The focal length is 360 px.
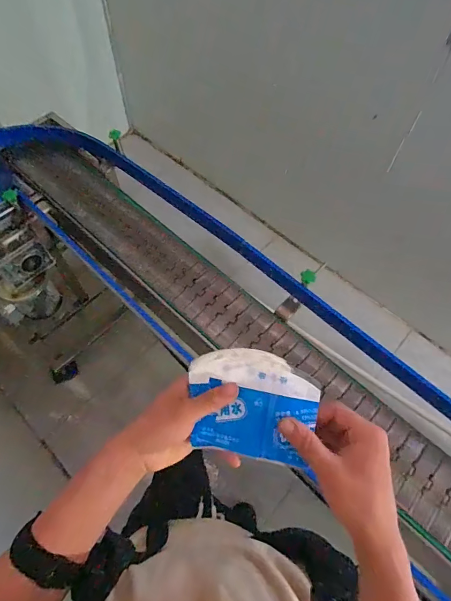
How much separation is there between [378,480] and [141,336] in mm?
1456

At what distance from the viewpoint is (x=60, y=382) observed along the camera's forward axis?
158.2 cm

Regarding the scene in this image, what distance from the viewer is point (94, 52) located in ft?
6.559

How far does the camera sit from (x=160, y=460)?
1.196 ft

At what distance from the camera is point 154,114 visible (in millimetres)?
2442

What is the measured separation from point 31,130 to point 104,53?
1.245 metres

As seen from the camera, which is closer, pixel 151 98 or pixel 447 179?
pixel 447 179

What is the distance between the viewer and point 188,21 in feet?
7.000

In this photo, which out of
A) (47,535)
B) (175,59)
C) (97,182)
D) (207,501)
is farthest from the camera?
(175,59)

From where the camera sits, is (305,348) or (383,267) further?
(383,267)

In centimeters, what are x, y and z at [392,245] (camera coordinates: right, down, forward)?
(79.9, -26.5, 173.0)

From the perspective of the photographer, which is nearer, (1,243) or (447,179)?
(1,243)

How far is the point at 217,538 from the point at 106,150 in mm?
1110

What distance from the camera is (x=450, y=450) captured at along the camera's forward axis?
81.7cm

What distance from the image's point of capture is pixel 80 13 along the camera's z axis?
179.3 cm

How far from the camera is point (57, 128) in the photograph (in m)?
1.146

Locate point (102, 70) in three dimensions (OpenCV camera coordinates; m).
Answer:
(-0.713, -1.328, 2.093)

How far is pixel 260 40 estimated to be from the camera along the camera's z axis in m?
2.067

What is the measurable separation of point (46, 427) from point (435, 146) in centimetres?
201.7

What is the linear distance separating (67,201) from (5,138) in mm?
268

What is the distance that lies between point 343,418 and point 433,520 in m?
0.582

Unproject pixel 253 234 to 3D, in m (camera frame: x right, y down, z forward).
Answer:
(0.162, -0.385, 2.126)

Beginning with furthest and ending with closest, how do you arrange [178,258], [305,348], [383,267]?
[383,267], [178,258], [305,348]
